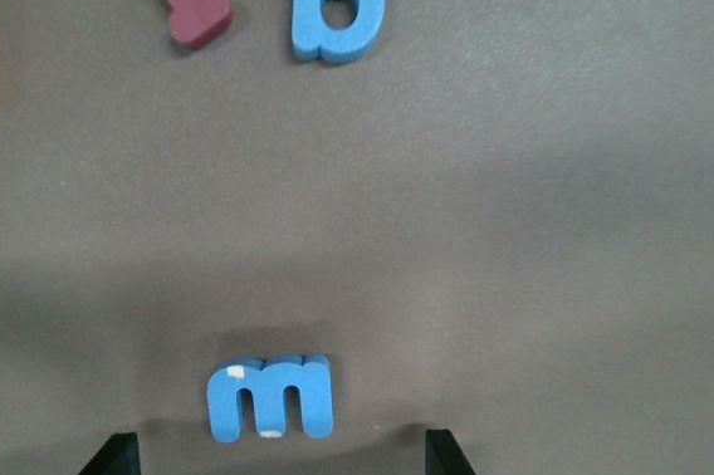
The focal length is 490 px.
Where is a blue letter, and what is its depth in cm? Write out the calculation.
Location: (265, 380)
Edges: (268, 359), (271, 436)
Apparent size = √((271 − 268)² + (436 − 359)²) = 77 px
Real size ≈ 2.3 cm
Depth = focal length × real size ÷ apparent size = 490 × 2.3 ÷ 77 = 14.6 cm
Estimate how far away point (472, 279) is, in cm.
14.5
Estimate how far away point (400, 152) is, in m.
0.140
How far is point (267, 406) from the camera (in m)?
0.145
